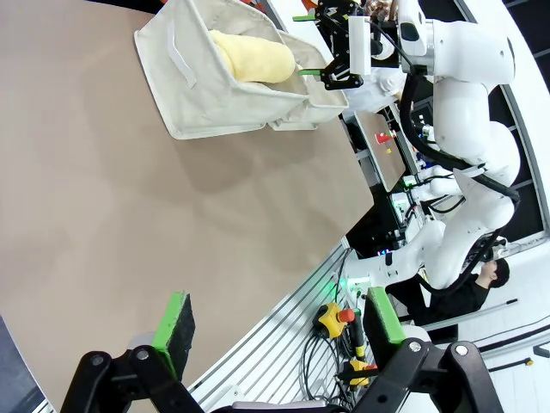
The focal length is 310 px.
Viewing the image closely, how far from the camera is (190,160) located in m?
0.46

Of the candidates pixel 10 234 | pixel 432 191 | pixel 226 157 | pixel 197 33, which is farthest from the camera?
pixel 432 191

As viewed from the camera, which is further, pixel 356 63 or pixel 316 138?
pixel 316 138

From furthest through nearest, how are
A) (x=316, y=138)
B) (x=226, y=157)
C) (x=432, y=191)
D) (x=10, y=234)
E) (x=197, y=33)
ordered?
(x=432, y=191) → (x=316, y=138) → (x=226, y=157) → (x=197, y=33) → (x=10, y=234)

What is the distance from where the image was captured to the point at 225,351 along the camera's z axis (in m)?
0.39

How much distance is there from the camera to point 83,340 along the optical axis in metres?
0.25

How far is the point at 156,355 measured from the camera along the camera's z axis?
0.09 metres

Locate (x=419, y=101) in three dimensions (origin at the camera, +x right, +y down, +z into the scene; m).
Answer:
(2.000, -1.508, 3.758)

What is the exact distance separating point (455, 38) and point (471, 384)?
0.42 metres

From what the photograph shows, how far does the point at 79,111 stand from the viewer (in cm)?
32.5

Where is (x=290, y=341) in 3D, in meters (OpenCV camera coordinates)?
(0.041, 0.325, 0.735)

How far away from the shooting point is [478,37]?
0.30 m

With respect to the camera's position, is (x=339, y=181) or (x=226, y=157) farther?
(x=339, y=181)

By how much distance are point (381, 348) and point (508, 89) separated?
4.39 metres

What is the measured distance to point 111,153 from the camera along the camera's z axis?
1.152 ft

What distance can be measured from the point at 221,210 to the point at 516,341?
130.16 inches

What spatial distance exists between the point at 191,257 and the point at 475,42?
0.48 m

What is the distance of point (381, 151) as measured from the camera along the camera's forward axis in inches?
86.81

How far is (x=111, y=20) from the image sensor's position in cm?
39.9

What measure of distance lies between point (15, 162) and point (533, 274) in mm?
4406

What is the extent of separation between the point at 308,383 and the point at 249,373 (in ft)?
0.75

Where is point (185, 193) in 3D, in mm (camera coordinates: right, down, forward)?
(-127, -26, 435)

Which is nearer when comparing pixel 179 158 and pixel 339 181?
pixel 179 158
